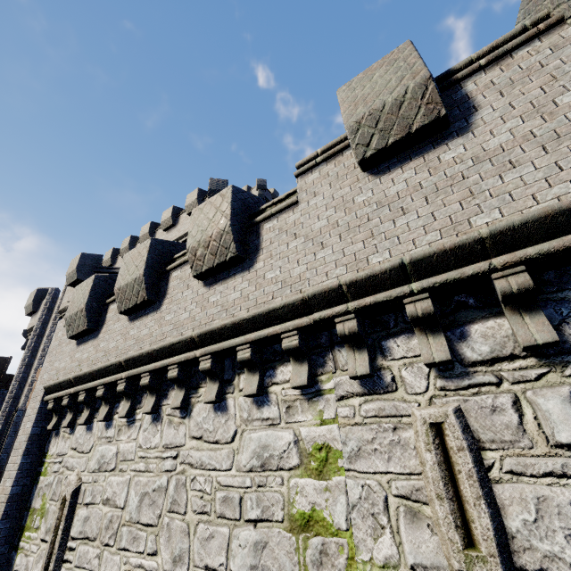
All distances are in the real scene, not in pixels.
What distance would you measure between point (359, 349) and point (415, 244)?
1.64 meters

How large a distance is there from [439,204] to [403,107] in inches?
66.8

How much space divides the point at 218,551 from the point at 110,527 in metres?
3.14

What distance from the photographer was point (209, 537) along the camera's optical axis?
454 centimetres

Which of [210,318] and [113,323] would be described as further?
[113,323]

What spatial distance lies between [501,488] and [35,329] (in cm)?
2500

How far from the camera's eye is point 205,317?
19.4 feet

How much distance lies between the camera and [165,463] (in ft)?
18.6

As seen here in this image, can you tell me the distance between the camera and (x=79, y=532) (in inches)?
251

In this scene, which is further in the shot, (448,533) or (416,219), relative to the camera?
(416,219)

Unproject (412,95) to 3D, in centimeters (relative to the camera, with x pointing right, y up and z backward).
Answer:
(190, 284, -427)

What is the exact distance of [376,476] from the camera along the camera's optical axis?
11.6 ft

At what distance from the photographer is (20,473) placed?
325 inches

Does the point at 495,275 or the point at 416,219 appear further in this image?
the point at 416,219

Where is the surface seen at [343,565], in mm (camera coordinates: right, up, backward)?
(687, -3339, -3408)

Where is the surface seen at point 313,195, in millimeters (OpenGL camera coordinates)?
(528, 1686, -5367)

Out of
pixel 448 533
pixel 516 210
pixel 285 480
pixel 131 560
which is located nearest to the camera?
pixel 448 533

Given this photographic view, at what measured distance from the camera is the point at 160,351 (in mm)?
6387

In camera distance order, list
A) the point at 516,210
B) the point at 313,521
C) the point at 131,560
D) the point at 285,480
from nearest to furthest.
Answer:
the point at 516,210, the point at 313,521, the point at 285,480, the point at 131,560

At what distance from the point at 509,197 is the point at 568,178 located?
0.52m

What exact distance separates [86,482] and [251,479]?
205 inches

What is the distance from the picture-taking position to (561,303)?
314cm

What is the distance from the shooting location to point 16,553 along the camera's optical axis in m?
7.51
